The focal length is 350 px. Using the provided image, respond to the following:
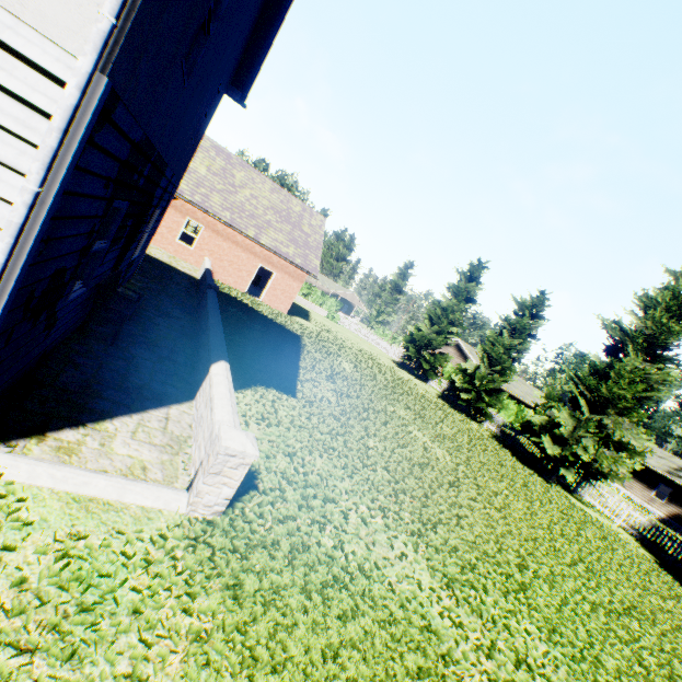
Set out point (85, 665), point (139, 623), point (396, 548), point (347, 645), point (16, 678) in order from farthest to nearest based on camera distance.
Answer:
1. point (396, 548)
2. point (347, 645)
3. point (139, 623)
4. point (85, 665)
5. point (16, 678)

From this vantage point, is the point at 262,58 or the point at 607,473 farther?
the point at 607,473

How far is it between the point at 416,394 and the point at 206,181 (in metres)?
18.9

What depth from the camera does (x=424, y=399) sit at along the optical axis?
73.1ft

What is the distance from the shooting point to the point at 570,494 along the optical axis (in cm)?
2037

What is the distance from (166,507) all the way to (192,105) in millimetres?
6872

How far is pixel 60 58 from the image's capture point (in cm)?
249

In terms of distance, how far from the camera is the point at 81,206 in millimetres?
3466

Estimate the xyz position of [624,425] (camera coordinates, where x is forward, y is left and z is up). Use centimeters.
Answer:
(1819, -1458, -434)

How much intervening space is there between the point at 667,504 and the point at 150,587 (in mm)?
46657

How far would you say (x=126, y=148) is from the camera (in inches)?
155

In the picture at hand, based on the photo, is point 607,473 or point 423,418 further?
point 607,473

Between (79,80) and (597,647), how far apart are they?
10.2 m

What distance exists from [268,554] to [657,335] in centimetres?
2241

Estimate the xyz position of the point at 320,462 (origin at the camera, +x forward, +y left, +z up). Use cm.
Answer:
(700, 42, -242)

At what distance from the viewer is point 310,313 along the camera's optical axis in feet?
114

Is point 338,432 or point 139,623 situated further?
point 338,432

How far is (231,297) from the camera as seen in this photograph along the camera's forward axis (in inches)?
728

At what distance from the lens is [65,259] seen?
3.81 metres

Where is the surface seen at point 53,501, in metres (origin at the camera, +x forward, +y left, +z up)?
(3.24, 2.68, -1.50)

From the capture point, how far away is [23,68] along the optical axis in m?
2.44

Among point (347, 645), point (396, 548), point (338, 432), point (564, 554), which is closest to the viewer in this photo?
point (347, 645)

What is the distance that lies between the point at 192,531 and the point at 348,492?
321 centimetres
